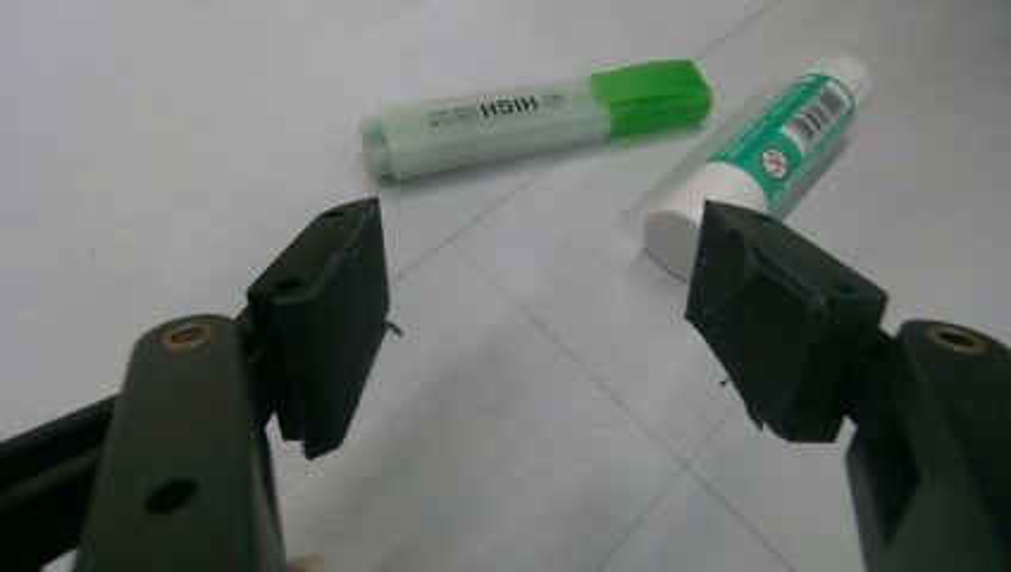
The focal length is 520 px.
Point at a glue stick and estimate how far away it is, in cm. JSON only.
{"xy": [749, 177], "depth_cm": 14.5}
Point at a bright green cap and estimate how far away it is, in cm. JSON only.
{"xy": [654, 94], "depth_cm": 17.6}
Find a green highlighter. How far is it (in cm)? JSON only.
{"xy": [437, 137], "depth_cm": 16.4}
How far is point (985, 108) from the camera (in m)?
0.20
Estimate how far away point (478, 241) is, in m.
0.16
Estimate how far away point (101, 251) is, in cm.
15.5
